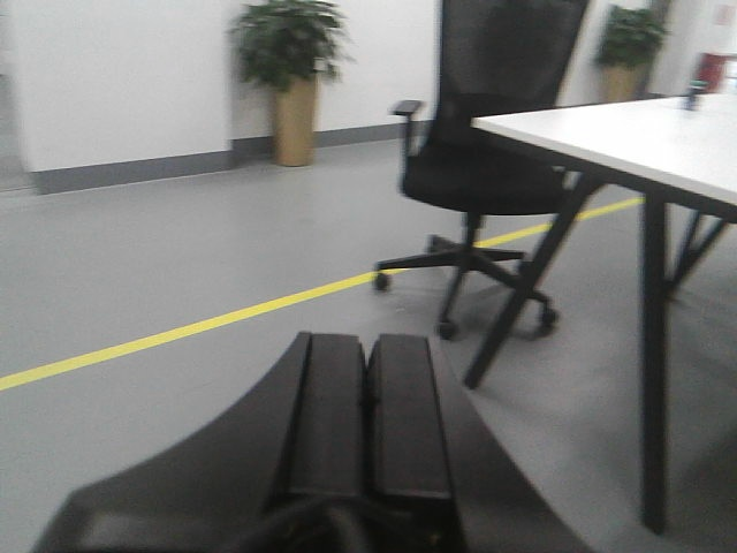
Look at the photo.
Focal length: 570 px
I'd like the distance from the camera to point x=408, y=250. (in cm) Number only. 241
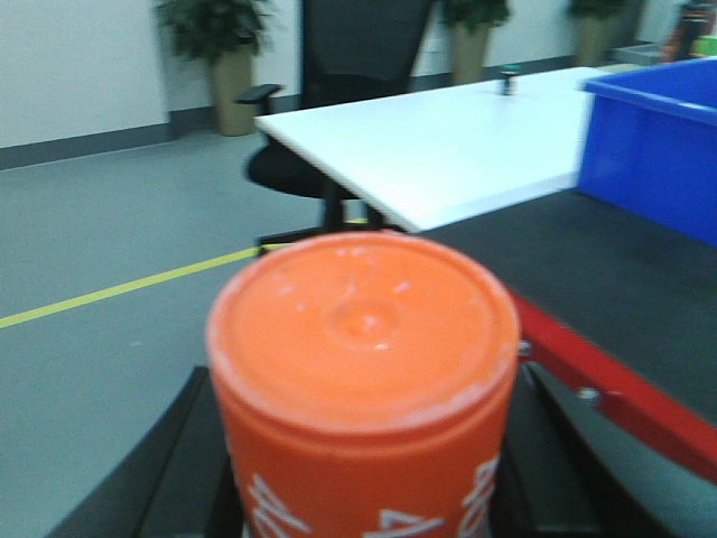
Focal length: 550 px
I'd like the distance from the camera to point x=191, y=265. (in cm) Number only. 235
